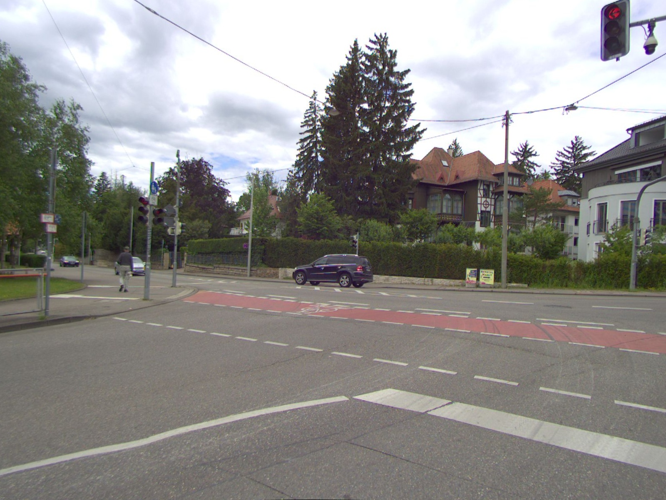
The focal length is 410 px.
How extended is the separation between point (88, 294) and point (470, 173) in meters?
47.6

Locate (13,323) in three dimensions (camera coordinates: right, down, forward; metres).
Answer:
(-6.44, 1.42, 7.99)

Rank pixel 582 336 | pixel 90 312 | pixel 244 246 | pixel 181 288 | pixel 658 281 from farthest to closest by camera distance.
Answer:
pixel 244 246 → pixel 658 281 → pixel 181 288 → pixel 90 312 → pixel 582 336

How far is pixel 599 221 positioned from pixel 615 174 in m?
5.23

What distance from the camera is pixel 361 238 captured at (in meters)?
35.9

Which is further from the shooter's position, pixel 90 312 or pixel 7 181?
pixel 7 181

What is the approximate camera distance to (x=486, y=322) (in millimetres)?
9058

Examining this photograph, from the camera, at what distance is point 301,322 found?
347 inches

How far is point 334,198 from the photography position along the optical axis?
139 feet

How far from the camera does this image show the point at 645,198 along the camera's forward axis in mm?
31547

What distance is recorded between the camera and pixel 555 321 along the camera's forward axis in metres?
9.41

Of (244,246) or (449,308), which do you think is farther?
(244,246)

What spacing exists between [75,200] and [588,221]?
37683mm

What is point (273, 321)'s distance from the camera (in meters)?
8.85

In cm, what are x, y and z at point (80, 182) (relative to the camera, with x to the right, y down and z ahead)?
(-1253, -323, 1982)

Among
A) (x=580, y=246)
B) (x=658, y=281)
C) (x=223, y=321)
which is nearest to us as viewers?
(x=223, y=321)

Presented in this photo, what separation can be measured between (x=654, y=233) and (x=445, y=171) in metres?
30.9

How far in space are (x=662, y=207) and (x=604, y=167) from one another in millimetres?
7439

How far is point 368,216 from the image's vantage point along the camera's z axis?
42.2 m

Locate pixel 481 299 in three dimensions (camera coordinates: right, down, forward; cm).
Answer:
(490, 159, 1379)

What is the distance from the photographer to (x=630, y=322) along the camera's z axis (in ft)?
31.2

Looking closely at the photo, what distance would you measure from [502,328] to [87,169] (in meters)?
20.3

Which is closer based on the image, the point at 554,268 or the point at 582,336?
the point at 582,336
